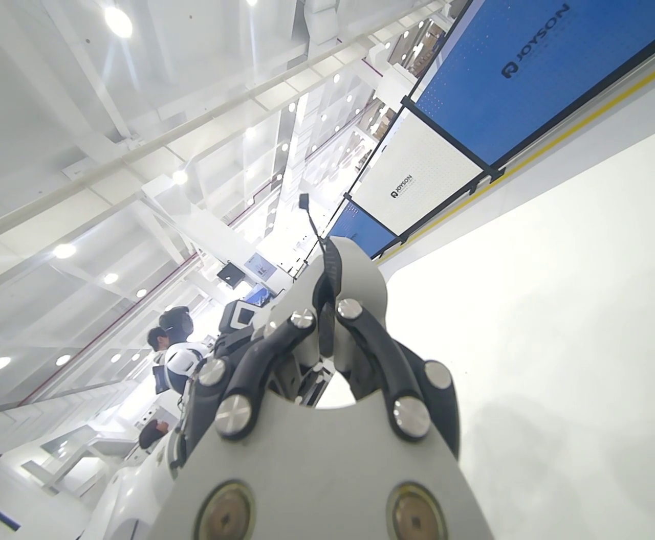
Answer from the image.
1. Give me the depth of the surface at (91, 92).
4.21 m.
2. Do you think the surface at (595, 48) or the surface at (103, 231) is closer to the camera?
The surface at (595, 48).
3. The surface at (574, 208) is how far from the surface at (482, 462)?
0.31 m.
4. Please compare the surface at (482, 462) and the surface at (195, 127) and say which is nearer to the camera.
The surface at (482, 462).
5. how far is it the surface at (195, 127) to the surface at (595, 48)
7.02 m.
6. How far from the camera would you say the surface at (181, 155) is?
5.51 m.
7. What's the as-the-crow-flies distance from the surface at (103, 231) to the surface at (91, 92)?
2.86 m.
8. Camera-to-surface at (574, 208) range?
0.29 m.
